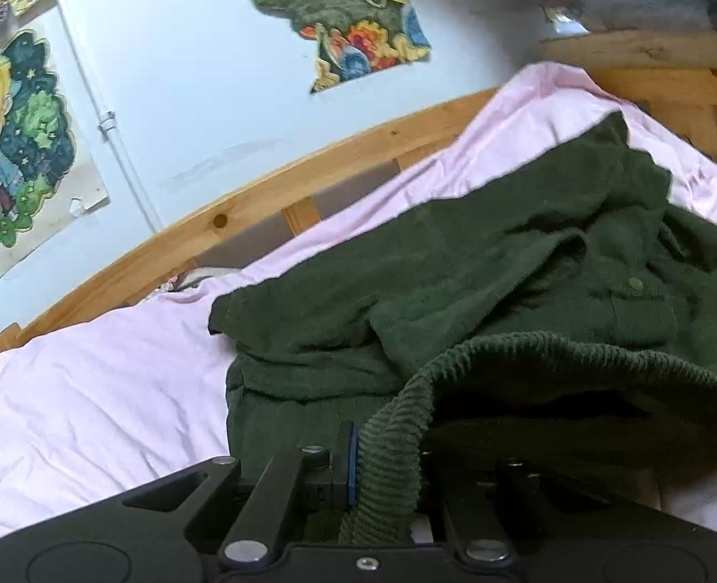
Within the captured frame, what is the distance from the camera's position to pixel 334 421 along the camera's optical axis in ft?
1.120

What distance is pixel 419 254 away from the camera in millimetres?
403

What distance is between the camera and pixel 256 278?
56.9cm

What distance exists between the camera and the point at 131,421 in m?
0.354

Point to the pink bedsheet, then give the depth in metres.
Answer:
(87, 394), 0.365 metres

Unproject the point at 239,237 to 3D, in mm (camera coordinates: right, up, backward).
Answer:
(-174, 81, -582)

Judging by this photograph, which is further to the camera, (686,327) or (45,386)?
(45,386)

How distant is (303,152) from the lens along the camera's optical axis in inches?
25.22

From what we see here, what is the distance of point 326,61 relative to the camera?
1.992ft

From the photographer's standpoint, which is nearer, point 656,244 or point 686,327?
point 686,327

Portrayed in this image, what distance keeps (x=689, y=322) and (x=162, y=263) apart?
0.634 m

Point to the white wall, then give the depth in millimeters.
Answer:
(186, 74), 539 millimeters

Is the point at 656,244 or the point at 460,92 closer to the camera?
the point at 656,244

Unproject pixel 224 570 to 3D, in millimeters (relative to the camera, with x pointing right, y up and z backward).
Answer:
(-22, -43, -51)

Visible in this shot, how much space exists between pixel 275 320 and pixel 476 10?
0.695m

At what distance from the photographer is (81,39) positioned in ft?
1.472

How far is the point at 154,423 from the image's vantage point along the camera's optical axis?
364 millimetres

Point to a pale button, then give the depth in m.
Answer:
(635, 284), 0.300 m

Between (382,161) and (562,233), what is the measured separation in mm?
363

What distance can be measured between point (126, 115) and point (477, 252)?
1.805ft
